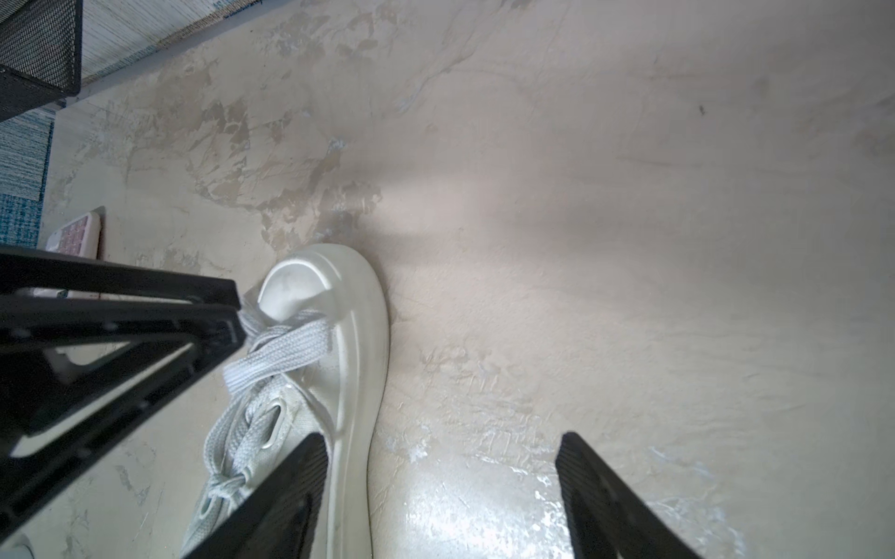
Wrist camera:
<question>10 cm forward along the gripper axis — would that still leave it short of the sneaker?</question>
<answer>No.</answer>
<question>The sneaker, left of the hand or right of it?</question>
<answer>The side of the gripper that the sneaker is on is the left.</answer>
